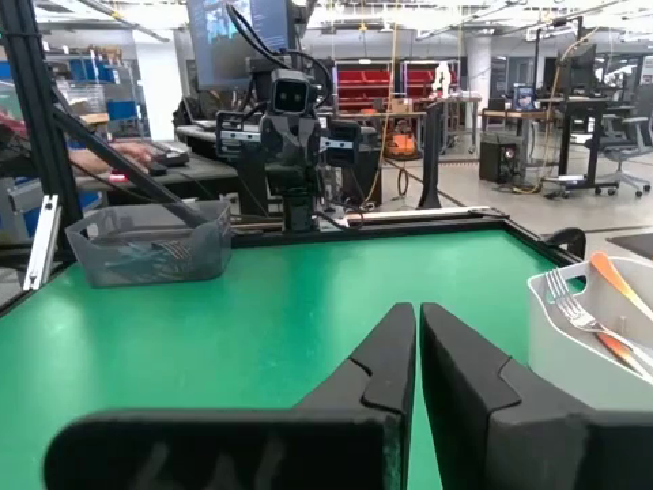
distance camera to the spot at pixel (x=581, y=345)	32 centimetres
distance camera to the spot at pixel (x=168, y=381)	41 centimetres
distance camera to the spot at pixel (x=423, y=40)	474 centimetres
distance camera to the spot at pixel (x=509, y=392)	6 centimetres
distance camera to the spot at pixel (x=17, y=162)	72 centimetres
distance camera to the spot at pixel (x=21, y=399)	40 centimetres
